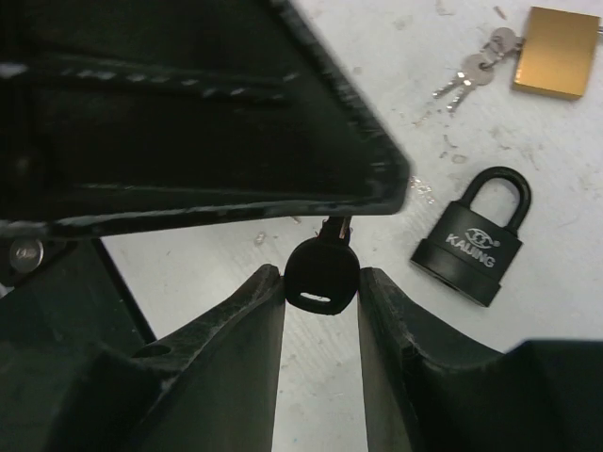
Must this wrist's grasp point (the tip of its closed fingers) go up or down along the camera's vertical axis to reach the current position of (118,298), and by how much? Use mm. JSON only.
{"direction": "down", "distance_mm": 38}

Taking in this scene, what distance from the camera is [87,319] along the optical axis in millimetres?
326

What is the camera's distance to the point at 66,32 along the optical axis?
6.8cm

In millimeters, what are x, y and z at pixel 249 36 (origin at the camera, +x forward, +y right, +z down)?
(74, -9, -34)

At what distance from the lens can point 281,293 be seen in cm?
13.8

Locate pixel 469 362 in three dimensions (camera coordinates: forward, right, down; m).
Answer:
(0.064, 0.027, 0.022)

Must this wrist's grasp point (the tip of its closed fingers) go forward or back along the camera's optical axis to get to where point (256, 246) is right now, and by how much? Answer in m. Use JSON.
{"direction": "forward", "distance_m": 0.157}

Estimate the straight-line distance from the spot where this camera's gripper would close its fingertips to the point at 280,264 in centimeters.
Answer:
15.4

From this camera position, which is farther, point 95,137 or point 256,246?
point 256,246

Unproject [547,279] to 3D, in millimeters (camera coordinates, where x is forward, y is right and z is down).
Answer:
(259, 163, 35)

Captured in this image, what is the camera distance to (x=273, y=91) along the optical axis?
78mm

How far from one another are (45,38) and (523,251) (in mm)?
278

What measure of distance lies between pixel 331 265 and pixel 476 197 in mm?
177

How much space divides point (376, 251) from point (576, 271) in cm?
13.2

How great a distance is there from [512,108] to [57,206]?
0.289 metres

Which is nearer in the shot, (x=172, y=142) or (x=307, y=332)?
(x=172, y=142)

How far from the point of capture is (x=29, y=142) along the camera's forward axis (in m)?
0.070

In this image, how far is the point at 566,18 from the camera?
0.259 meters

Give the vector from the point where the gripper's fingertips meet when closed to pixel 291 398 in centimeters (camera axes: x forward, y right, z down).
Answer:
(14.0, -1.4, 10.4)

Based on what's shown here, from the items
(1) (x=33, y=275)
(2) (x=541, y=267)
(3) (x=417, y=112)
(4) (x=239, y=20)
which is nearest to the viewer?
(4) (x=239, y=20)

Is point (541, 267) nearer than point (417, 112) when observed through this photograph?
Yes

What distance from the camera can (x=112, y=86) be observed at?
7.1 cm

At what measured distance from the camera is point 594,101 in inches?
10.37

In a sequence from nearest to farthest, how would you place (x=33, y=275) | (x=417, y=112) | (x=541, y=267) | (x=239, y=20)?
1. (x=239, y=20)
2. (x=541, y=267)
3. (x=417, y=112)
4. (x=33, y=275)

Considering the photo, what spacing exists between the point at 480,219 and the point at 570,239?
68 millimetres

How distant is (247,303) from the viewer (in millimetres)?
106

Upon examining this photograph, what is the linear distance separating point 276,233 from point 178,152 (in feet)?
0.747
